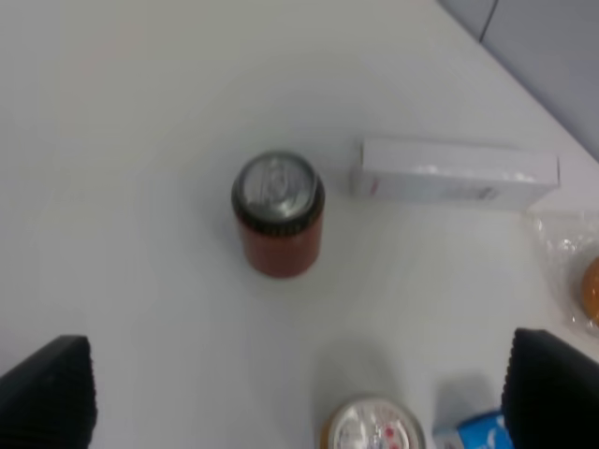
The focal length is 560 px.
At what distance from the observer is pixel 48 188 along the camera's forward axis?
490 millimetres

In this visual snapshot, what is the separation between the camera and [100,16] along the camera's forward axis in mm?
571

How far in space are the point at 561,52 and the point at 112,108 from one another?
15.75 inches

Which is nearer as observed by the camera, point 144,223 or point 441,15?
point 144,223

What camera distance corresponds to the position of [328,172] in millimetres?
507

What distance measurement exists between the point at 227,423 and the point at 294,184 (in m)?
0.18

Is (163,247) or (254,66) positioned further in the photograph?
(254,66)

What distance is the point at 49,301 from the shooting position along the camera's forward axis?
17.67 inches

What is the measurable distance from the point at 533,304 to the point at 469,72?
23.6cm

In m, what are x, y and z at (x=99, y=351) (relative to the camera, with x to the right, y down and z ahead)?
(-0.151, 0.094, 0.434)

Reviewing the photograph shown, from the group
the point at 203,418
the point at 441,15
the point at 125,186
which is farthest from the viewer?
the point at 441,15

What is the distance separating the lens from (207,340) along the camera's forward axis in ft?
1.45

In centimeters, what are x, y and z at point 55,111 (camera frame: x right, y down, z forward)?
(-22.2, -10.7, 52.2)

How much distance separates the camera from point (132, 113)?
52.5cm

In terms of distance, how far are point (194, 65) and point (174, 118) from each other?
64 millimetres

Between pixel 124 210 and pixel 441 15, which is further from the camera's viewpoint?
pixel 441 15

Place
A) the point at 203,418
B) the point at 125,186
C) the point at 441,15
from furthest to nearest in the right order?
the point at 441,15, the point at 125,186, the point at 203,418

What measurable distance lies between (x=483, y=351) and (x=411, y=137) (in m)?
0.20

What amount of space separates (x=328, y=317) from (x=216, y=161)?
0.567ft

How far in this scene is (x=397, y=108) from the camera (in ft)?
1.77

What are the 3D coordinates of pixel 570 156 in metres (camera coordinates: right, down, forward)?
(0.250, -0.065, 0.523)

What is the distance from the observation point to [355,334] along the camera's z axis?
1.468 feet

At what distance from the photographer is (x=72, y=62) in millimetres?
546
